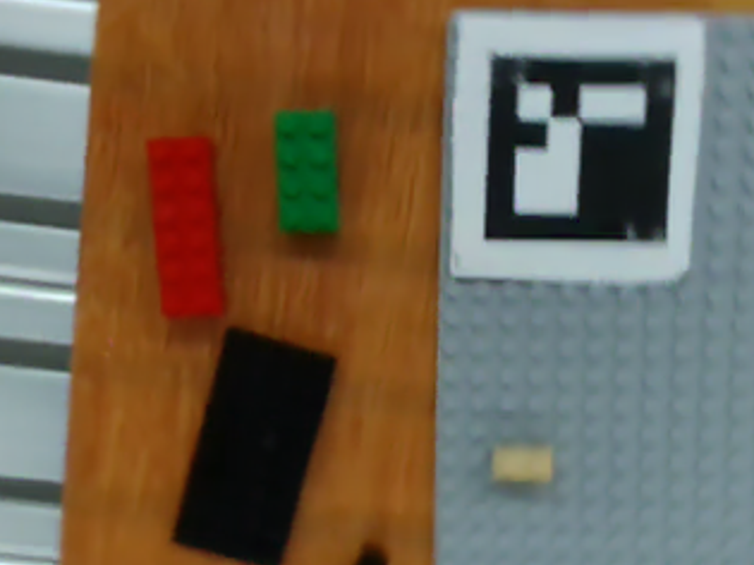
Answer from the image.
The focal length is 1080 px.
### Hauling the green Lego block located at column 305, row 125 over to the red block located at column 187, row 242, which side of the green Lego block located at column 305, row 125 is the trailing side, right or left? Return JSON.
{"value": "right"}

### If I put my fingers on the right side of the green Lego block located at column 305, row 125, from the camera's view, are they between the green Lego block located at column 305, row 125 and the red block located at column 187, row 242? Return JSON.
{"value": "no"}

